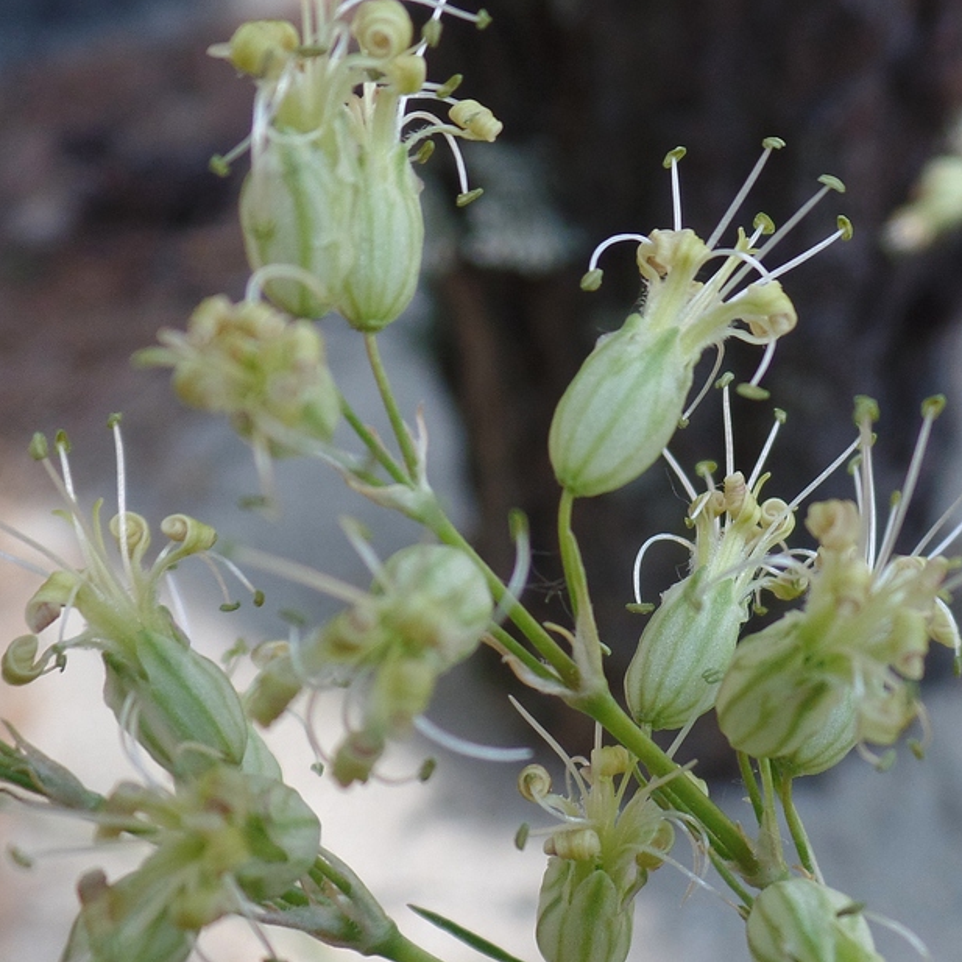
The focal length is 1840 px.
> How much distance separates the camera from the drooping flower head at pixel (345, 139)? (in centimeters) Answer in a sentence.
From where the picture was taken, the drooping flower head at pixel (345, 139) is about 8 centimeters away.
